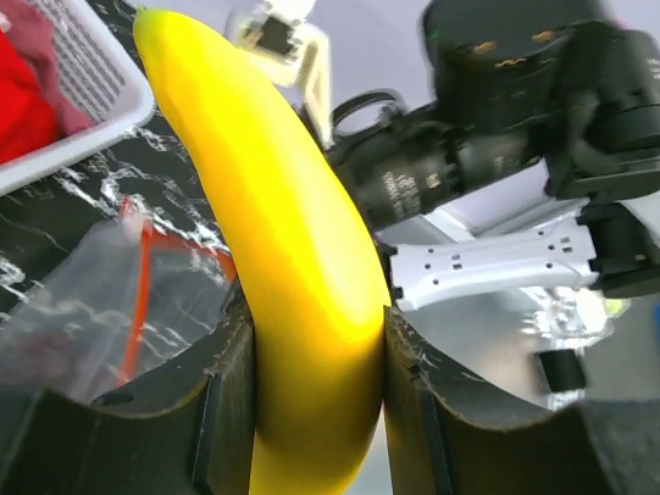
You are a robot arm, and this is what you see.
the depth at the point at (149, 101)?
About 0.470 m
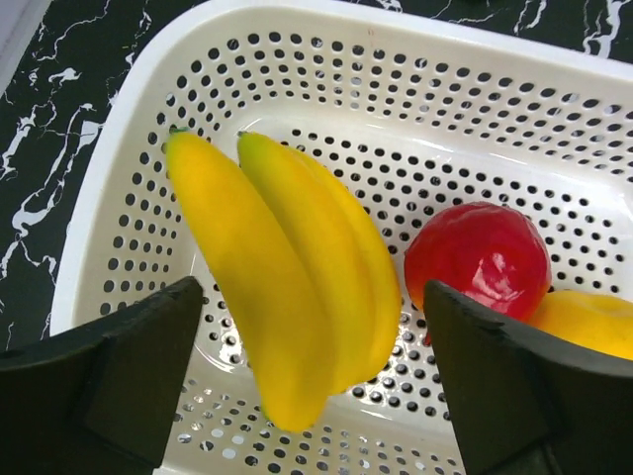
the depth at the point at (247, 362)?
About 0.252 m
